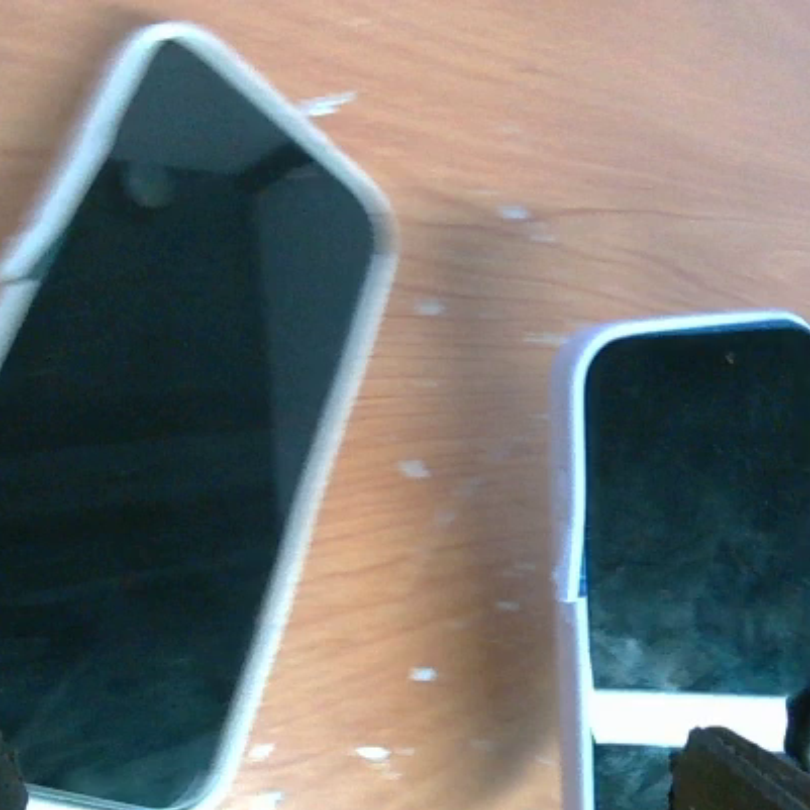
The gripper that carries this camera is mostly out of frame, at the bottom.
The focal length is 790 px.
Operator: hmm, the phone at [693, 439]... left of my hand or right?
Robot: right
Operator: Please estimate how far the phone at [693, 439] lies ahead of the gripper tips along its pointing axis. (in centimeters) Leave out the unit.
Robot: 11
